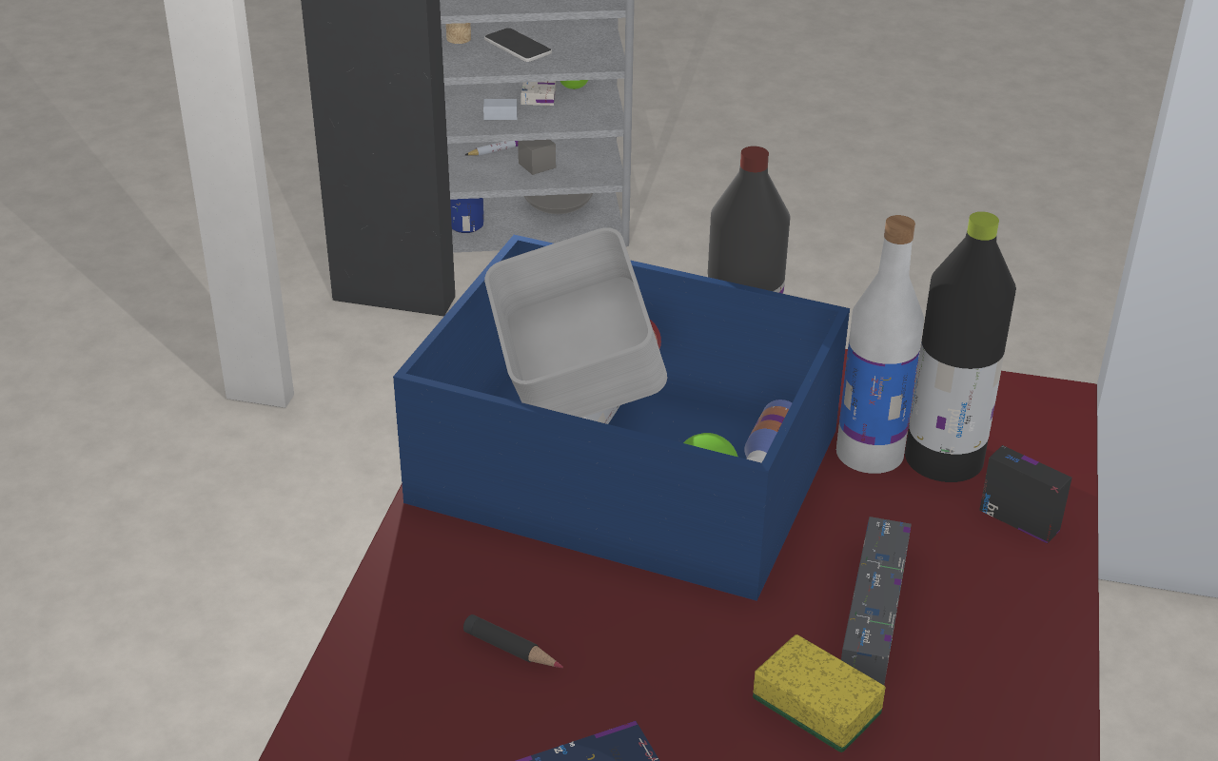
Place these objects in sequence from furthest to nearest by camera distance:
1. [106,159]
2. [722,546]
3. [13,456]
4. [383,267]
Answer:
[106,159] > [383,267] > [13,456] > [722,546]

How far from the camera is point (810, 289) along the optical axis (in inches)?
140.08

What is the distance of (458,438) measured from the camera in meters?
1.713

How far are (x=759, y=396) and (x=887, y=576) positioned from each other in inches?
12.87

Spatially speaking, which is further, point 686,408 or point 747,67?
point 747,67

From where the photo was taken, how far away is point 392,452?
3.099 meters

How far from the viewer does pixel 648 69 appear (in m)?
4.402

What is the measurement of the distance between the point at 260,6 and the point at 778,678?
11.849 ft

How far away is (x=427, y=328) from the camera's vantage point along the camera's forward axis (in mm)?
3425

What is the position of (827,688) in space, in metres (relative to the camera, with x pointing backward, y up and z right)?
(-1.539, -0.285, 0.202)

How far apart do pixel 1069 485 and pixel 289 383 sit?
183.2cm

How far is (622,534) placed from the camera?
1.702 m

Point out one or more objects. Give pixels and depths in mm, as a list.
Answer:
- bin (576,325): 1812 mm
- marker (507,641): 1611 mm

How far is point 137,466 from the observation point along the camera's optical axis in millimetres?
3057

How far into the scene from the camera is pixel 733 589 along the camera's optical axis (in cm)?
168.7

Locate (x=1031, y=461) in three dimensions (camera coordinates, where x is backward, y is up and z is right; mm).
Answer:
(-1749, -86, 445)

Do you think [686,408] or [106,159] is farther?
[106,159]

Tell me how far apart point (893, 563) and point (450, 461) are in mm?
466
